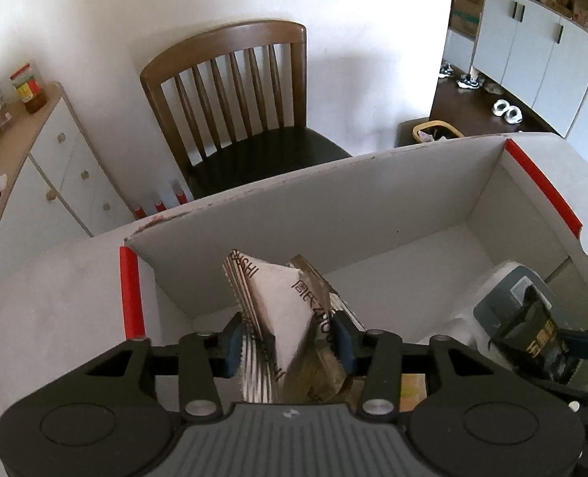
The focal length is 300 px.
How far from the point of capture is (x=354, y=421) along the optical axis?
5.4cm

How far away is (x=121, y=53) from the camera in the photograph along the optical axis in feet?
1.94

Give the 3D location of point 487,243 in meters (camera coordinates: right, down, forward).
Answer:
(0.182, 0.004, 0.242)

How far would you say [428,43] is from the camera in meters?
0.86

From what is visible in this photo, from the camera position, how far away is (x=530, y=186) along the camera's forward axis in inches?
6.79

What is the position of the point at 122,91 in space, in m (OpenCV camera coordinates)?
(-0.476, -0.418, 0.673)

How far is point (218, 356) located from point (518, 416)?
0.283ft

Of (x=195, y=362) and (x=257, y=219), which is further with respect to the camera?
(x=257, y=219)

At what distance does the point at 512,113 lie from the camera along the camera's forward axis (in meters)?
1.65

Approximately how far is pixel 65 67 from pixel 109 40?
0.471 ft

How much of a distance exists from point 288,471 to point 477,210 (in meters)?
0.28

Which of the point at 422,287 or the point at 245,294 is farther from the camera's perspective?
the point at 422,287

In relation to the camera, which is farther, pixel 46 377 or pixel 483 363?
pixel 46 377

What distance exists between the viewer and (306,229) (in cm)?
18.6

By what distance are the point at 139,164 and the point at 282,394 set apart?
3.183 ft

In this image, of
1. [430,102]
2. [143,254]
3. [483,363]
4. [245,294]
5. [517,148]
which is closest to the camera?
[483,363]

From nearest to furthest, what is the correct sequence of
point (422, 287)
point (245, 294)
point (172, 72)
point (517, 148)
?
1. point (245, 294)
2. point (517, 148)
3. point (422, 287)
4. point (172, 72)

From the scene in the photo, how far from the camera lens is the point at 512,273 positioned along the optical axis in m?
0.18

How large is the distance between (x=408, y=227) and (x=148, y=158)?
2.936 ft

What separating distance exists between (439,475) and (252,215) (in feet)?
0.47

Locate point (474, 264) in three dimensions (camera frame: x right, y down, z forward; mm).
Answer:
(164, 23, 239)

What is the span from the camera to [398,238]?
0.24 metres

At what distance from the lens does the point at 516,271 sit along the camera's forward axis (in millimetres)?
175
